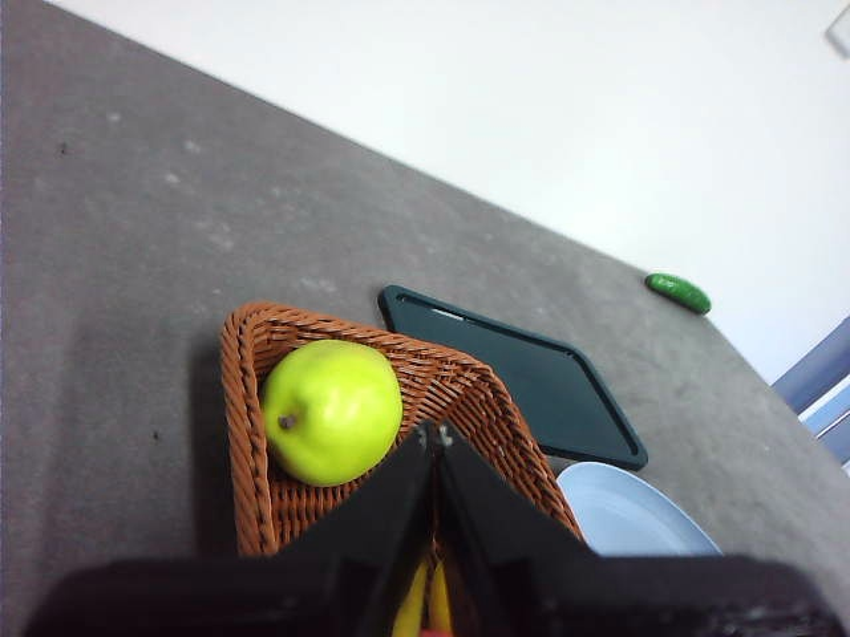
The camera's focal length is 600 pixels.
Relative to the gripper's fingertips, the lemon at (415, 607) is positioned 0.4 cm to the left, 1.1 cm down and 2.5 cm back.
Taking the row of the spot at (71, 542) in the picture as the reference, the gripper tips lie above it.
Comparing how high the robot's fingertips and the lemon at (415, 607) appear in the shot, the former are higher.
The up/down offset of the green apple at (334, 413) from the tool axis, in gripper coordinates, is 6.9 cm down.
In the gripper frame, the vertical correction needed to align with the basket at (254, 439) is 6.6 cm down.
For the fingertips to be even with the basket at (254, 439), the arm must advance 11.6 cm.
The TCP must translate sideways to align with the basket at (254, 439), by 7.7 cm to the left.
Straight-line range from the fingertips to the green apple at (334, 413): 16.6 cm.
